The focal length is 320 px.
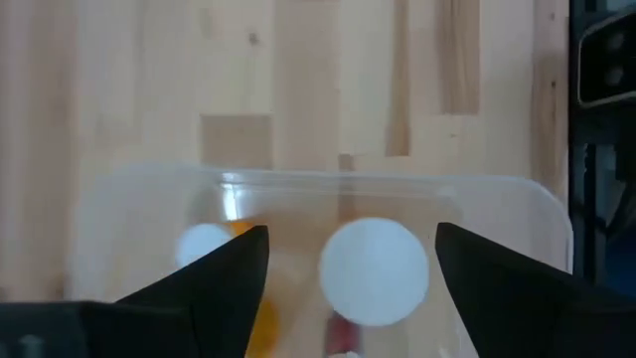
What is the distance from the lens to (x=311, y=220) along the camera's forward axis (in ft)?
0.67

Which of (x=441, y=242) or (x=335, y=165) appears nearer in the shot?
(x=441, y=242)

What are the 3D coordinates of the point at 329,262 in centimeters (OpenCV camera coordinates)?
(0.3, 3.2, 13.0)

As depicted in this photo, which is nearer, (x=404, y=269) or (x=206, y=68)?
(x=404, y=269)

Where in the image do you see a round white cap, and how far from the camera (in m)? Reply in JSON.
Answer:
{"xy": [375, 270], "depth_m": 0.128}

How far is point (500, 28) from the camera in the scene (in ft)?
0.65

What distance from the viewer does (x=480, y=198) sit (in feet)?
0.65

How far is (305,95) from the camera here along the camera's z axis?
0.667 feet

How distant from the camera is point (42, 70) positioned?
21.3cm

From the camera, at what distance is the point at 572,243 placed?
19.1 centimetres

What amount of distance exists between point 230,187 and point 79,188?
4.03 inches

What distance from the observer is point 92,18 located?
208 millimetres

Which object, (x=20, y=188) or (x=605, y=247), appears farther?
(x=20, y=188)

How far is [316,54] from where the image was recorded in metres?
0.20

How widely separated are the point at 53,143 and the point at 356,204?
205 mm

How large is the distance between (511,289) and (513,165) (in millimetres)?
155

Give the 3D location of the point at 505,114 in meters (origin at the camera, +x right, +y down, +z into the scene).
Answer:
(0.114, -0.042, 0.198)

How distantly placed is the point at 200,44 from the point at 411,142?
14.8cm
